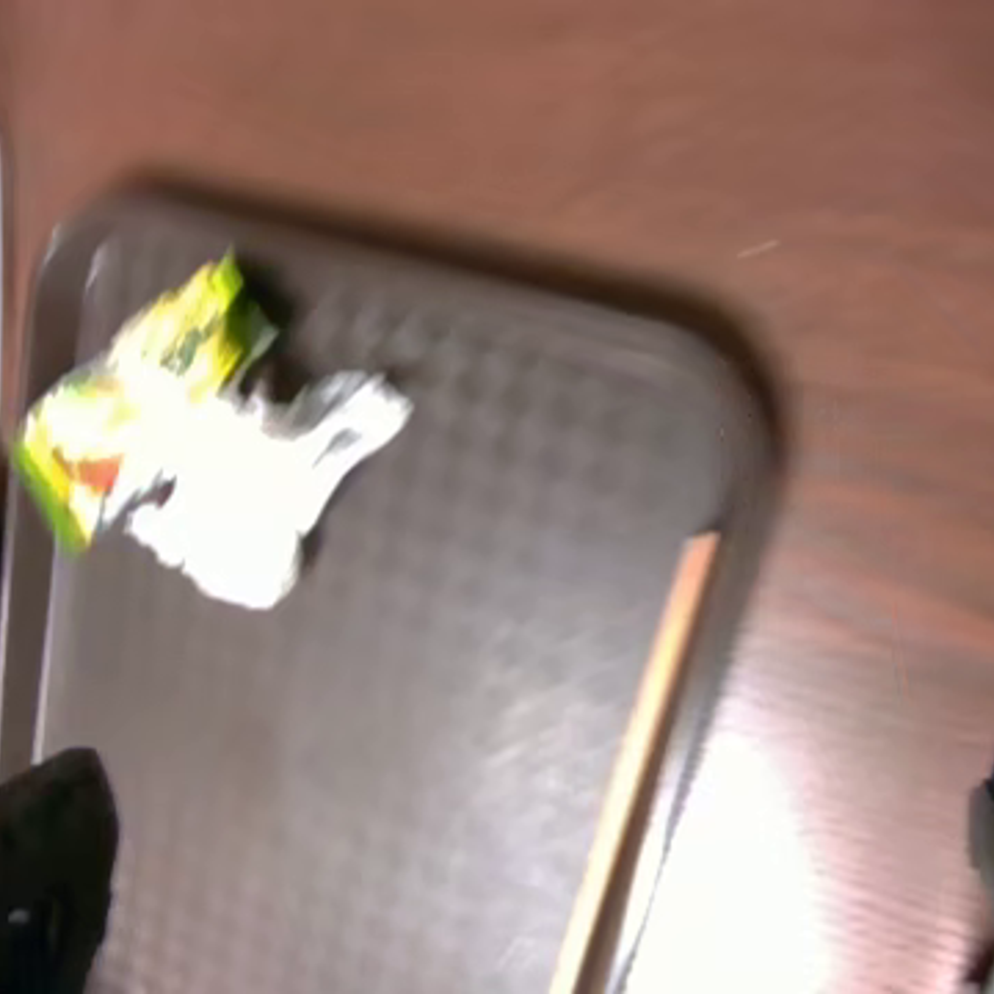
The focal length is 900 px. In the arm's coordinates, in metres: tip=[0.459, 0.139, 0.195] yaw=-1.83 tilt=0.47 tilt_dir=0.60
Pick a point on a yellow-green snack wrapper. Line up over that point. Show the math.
Yellow-green snack wrapper: pixel (197, 335)
Going straight down, the gripper lands at: (765, 529)
Error right in the image ≈ -0.209 m
Error up in the image ≈ 0.062 m
Image right, in the arm's axes = (cos(yaw), sin(yaw)) = (cos(-1.83), sin(-1.83)) = (-0.256, -0.967)
Image up, in the arm's axes = (-sin(yaw), cos(yaw)) = (0.967, -0.256)
Move = error right · image right + error up · image up = -0.209 · (-0.256, -0.967) + 0.062 · (0.967, -0.256) = (0.113, 0.186) m
Target = tip + move = (0.459, 0.139) + (0.113, 0.186) = (0.572, 0.325) m
Distance to move = √(0.113² + 0.186²) = 0.218 m
Lined up before moving (within 0.02 m)? 0.218 ≥ 0.02, so no
